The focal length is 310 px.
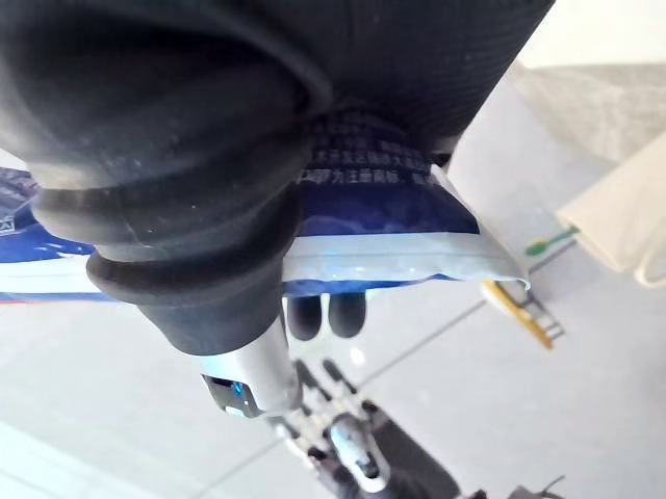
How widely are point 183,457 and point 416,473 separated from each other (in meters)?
0.914

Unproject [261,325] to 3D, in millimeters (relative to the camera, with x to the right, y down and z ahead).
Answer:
(-19, 19, 94)

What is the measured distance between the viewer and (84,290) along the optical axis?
4.10 inches

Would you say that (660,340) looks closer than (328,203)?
No

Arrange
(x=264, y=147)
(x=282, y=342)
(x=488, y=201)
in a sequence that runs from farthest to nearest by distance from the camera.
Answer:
(x=488, y=201) > (x=282, y=342) > (x=264, y=147)

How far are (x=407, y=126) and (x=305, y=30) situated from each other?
72 millimetres

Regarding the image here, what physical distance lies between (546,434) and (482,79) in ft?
4.229

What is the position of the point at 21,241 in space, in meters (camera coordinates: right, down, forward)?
(-0.098, -0.006, 0.101)

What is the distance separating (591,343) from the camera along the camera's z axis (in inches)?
31.41

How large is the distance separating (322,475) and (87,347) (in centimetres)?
77.7

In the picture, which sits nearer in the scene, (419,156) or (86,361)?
(419,156)

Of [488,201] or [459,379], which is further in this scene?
[459,379]

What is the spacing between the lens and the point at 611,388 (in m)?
0.874

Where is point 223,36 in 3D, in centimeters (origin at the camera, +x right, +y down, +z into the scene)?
(-1.6, -3.6, 5.0)

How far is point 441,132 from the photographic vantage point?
127 millimetres

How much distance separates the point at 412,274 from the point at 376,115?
59 mm

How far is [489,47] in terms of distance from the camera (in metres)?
0.102

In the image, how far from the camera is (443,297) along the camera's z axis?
77.8 centimetres

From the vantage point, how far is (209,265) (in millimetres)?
72

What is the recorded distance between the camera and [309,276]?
0.094 meters

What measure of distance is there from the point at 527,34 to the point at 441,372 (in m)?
0.952

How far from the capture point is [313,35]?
0.063 m

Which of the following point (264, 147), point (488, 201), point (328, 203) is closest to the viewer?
point (264, 147)
